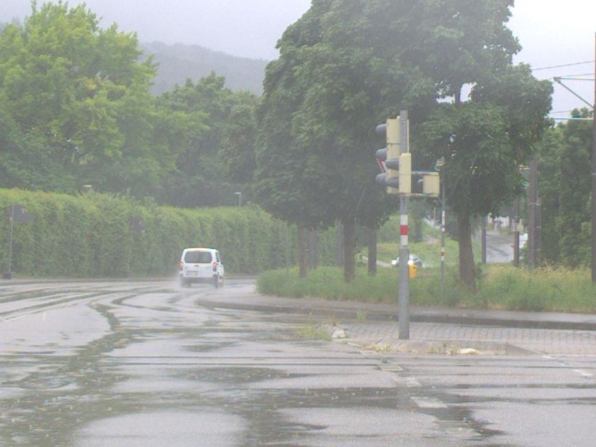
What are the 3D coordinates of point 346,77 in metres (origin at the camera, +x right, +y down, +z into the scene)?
(1.08, -3.24, 52.95)

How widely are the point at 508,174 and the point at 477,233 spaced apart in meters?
1.82

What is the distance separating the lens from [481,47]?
174ft

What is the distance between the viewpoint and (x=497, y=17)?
52874 mm

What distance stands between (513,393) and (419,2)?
31.1 meters

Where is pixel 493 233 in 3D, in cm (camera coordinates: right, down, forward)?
(453, 25, 5525)

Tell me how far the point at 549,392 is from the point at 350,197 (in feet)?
135

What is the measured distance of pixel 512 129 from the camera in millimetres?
52003

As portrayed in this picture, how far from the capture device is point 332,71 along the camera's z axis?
175ft

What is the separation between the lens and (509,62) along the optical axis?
5281 centimetres

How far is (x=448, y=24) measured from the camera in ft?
172

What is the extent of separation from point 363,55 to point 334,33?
37.5 feet

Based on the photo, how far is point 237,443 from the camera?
17018 mm

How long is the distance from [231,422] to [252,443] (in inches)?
93.0

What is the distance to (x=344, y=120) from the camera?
5356cm

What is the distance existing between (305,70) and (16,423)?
45.7 metres

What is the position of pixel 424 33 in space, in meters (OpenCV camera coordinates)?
(2.80, -4.19, 52.97)

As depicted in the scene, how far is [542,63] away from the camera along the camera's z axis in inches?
2186
